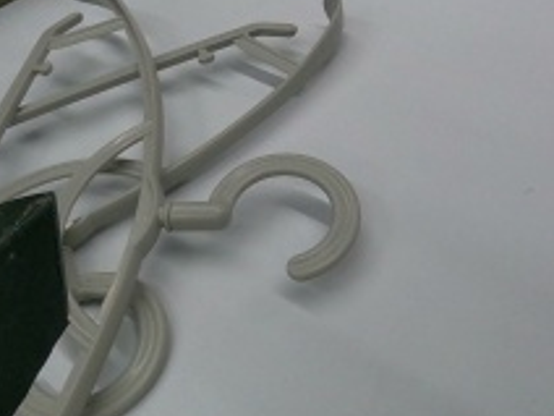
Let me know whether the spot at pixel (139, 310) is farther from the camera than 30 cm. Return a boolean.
false
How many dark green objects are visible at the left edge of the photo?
There is one dark green object at the left edge.
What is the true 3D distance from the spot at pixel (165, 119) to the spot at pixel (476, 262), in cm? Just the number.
18.2
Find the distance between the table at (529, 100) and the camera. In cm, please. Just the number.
29.2
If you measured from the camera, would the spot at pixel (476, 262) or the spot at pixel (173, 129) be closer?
spot at pixel (476, 262)
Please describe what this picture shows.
The picture shows light grey plastic clothes hangers resting on a plain white surface, with part of a dark green object at the left edge.
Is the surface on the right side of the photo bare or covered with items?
Mostly bare.
